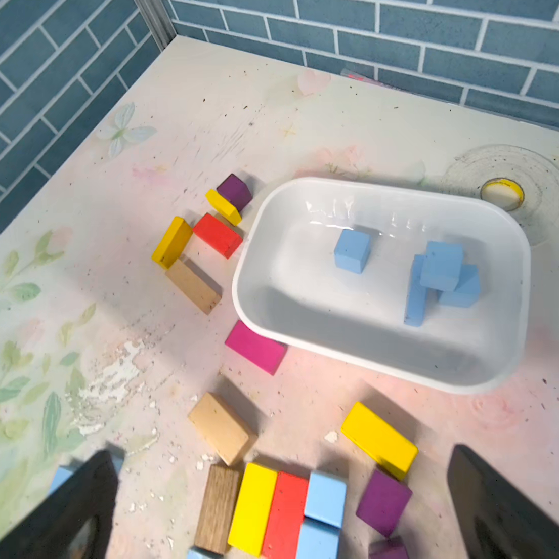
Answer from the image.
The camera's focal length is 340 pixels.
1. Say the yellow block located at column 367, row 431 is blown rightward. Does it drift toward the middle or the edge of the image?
the edge
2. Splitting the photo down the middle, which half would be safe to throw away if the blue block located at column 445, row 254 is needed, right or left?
left
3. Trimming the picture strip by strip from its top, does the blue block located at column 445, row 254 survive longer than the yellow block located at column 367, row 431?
no
